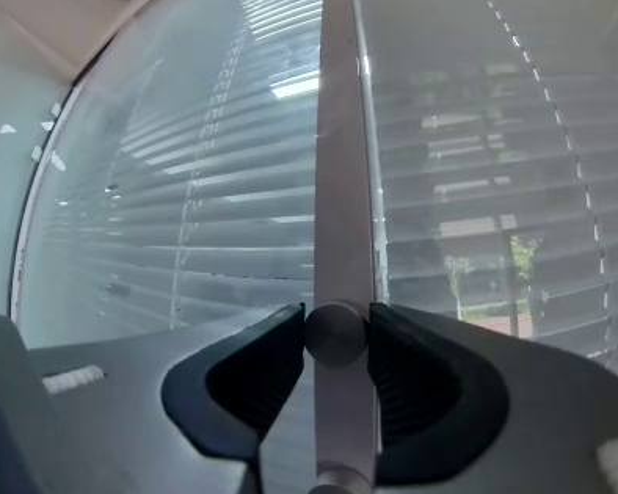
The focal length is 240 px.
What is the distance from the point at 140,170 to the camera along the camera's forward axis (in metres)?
0.272

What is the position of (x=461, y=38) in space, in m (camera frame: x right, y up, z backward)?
(0.127, 0.169, -0.124)

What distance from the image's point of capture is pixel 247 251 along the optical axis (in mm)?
184

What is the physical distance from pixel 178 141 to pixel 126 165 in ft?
0.407

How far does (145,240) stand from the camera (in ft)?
0.799

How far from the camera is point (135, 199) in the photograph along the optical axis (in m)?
0.264

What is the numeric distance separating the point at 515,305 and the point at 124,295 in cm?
35.9

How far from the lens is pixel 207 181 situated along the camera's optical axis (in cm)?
21.2

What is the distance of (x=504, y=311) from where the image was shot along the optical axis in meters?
0.117

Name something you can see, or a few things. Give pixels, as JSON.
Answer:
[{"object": "tilt wand", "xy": [338, 112]}]

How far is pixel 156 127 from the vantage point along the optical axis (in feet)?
0.907

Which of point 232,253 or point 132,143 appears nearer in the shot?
point 232,253

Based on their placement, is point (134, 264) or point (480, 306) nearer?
point (480, 306)

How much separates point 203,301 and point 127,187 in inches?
8.30

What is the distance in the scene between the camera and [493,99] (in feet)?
0.381

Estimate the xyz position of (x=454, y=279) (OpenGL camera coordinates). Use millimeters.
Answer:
(82, -22, -125)

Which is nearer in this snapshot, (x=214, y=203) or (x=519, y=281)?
(x=519, y=281)

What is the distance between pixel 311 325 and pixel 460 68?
205mm
